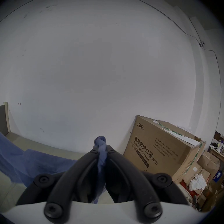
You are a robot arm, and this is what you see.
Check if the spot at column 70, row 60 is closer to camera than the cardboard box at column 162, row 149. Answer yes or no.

no

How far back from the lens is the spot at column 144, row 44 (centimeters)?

approx. 65.9cm

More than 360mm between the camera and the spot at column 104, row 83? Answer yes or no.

yes

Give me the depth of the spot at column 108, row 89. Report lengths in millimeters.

approx. 688mm

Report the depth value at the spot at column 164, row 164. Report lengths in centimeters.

approx. 37.3cm

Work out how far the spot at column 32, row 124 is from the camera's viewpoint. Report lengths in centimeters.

approx. 56.8cm

